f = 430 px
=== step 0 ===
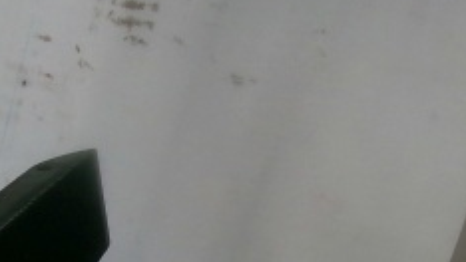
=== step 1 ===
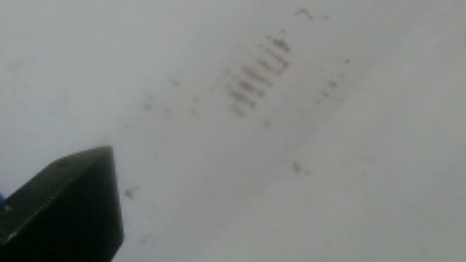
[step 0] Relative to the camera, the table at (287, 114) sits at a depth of 27 centimeters.
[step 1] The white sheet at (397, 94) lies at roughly 35 centimeters from the camera.
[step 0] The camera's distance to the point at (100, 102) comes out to 28 centimeters.
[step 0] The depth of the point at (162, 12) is 28 centimeters.
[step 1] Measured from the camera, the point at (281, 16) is 37 centimeters away.
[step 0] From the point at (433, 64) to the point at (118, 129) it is 20 centimeters.
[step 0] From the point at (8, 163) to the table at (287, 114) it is 18 centimeters.
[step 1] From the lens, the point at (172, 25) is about 38 centimeters away.
